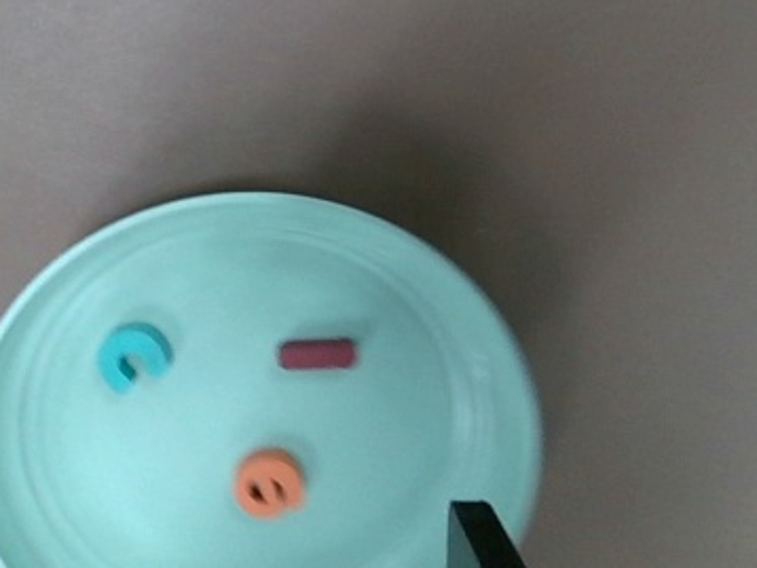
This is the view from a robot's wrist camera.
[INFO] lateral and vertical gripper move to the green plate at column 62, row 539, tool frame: left by 6.3 centimeters, down by 7.1 centimeters
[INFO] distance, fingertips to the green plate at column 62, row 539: 16.2 centimeters
